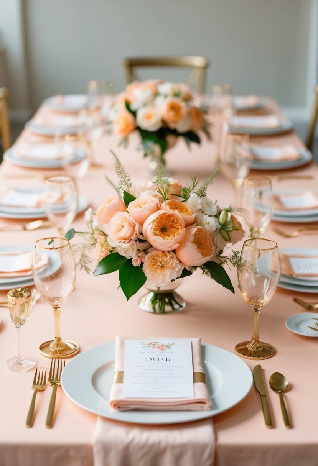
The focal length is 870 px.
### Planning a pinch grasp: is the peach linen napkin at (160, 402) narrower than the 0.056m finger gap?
no

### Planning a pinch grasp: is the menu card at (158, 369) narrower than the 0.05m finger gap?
no

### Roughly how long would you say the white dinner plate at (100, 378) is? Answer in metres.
0.28

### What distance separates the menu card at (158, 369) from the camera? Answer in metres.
1.30

